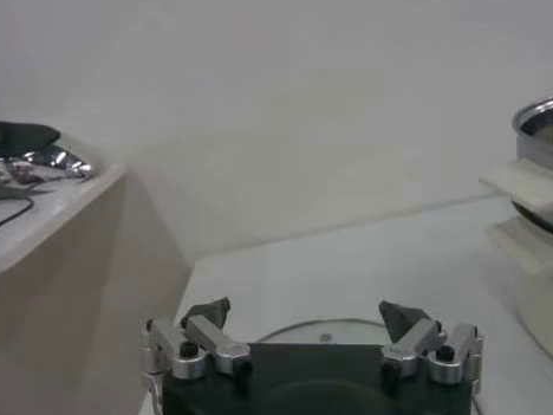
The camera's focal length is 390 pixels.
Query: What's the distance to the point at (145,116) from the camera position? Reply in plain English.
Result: The point at (145,116) appears at a camera distance of 658 millimeters.
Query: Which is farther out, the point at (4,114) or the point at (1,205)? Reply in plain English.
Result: Measured from the camera, the farther of the point at (4,114) and the point at (1,205) is the point at (4,114).
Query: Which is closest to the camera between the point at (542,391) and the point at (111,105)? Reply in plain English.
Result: Between the point at (111,105) and the point at (542,391), the nearer to the camera turns out to be the point at (542,391).
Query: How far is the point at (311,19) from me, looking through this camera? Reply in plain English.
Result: The camera is separated from the point at (311,19) by 599 millimeters.
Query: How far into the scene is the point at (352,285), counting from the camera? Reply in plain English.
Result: The point at (352,285) sits 552 millimeters from the camera.
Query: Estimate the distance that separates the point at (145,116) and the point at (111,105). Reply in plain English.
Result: Straight-line distance, the point at (145,116) to the point at (111,105): 57 millimeters.
